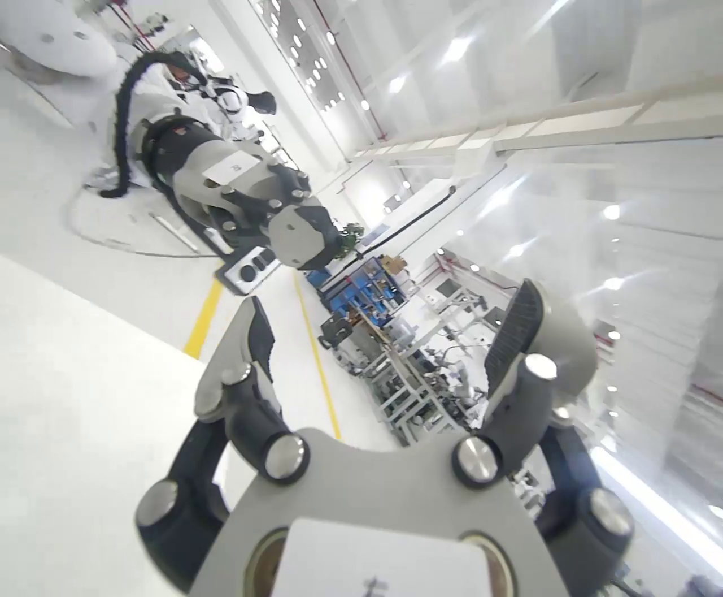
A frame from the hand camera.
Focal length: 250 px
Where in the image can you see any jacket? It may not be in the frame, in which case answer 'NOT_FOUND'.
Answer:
NOT_FOUND
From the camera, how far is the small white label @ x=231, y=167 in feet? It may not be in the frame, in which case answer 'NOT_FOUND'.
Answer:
0.6ft.
